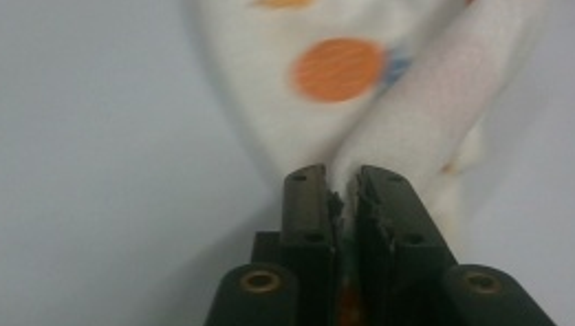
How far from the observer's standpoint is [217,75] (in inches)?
6.46

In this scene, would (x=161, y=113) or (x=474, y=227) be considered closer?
(x=474, y=227)

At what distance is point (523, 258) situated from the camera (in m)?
0.133

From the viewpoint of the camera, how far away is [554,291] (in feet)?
0.419

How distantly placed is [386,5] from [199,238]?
109 mm

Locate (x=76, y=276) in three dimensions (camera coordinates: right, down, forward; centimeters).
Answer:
(-5.4, 2.9, 12.2)

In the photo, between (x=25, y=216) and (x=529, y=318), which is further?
(x=25, y=216)

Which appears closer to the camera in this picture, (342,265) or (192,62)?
(342,265)

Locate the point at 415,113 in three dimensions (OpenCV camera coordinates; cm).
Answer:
(3.3, -1.3, 12.5)

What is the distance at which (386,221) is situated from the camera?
0.269 feet

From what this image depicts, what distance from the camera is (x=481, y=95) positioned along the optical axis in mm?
131

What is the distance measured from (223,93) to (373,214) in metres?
0.088

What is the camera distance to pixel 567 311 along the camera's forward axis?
12.5 centimetres

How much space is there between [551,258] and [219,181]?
0.099 m

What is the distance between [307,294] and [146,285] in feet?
0.201

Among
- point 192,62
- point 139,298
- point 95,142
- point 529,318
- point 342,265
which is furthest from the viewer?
point 192,62

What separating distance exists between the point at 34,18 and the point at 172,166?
84 millimetres

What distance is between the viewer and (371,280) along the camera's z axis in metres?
0.083

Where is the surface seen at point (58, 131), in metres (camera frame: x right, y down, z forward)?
(-0.070, -0.010, 0.147)

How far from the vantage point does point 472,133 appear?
15.5 centimetres

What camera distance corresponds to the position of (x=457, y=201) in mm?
138

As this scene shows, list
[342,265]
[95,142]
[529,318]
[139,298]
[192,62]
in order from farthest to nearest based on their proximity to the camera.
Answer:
1. [192,62]
2. [95,142]
3. [139,298]
4. [342,265]
5. [529,318]

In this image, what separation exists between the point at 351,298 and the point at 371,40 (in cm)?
10.6
